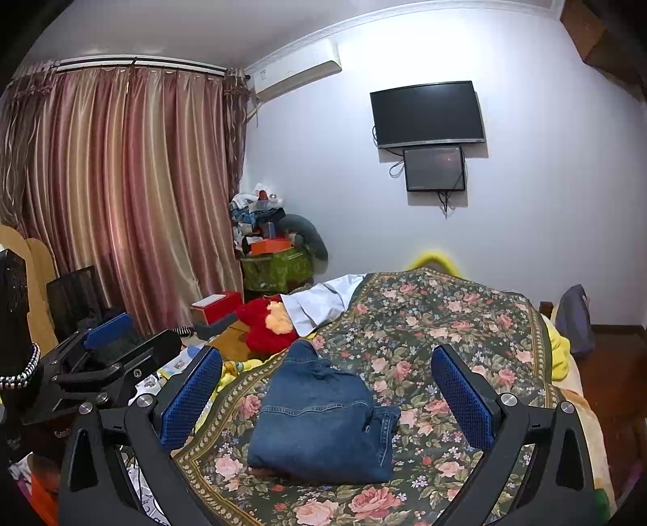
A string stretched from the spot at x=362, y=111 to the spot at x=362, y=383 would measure 5.9 feet.
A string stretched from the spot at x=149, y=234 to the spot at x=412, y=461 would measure 6.3 feet.
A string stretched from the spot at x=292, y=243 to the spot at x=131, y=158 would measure 4.8 feet.
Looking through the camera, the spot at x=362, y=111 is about 5.1 feet away.
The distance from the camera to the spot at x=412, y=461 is 1.0 feet.
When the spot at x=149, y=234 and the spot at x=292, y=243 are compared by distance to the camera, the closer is the spot at x=149, y=234.
